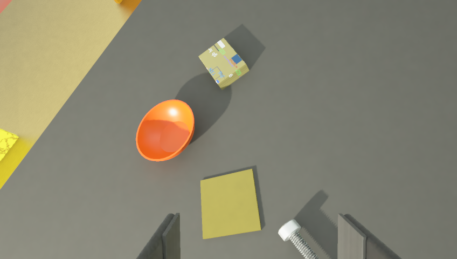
the tile at (229, 205) L-R distance from jaws (mm; count right as positive): -22
tip-to-point at (414, 59) offset (mm; count right and down and forward as positive): [276, -152, 317]
fingers to the bolt at (293, 234) forward along the gripper's axis (mm): 237
finger alignment to the point at (398, 120) (mm; positive means right and down): [231, -53]
end effector tip to the point at (424, 70) distance (mm): 434
the bolt at (293, 234) left-right offset from the jaws (mm; count right as positive): 68
